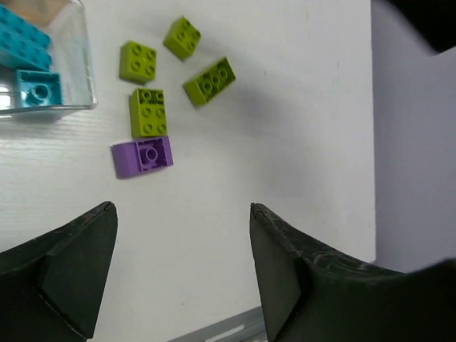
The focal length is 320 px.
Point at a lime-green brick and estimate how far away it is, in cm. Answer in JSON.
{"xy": [138, 63], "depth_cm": 30.7}
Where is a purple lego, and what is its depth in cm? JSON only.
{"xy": [138, 157], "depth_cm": 30.3}
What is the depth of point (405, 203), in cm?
71.3
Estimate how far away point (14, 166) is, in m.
0.255
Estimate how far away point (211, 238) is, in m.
0.391
